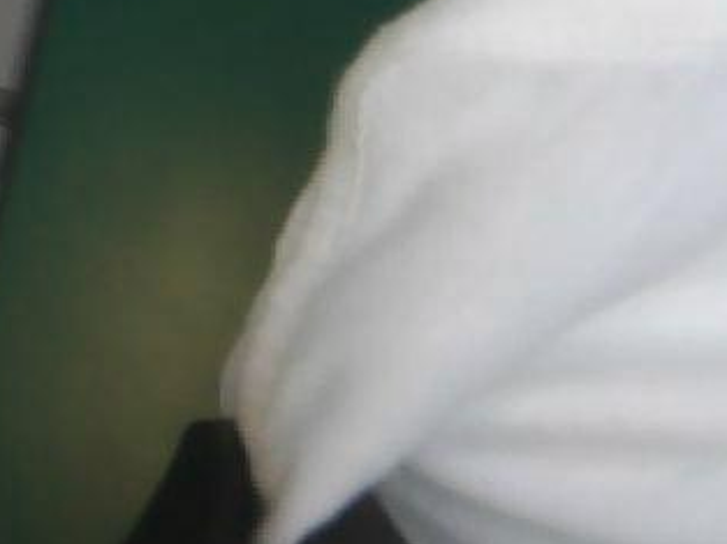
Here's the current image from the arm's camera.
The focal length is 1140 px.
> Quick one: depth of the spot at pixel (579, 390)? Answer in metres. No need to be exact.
0.17 m
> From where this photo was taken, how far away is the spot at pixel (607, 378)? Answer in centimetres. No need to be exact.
17 cm
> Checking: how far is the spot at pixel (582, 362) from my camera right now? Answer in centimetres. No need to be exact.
17 cm
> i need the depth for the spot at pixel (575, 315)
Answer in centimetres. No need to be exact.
17 cm
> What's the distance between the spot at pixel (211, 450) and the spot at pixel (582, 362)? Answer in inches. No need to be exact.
3 in
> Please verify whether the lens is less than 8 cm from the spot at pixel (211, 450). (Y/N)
N
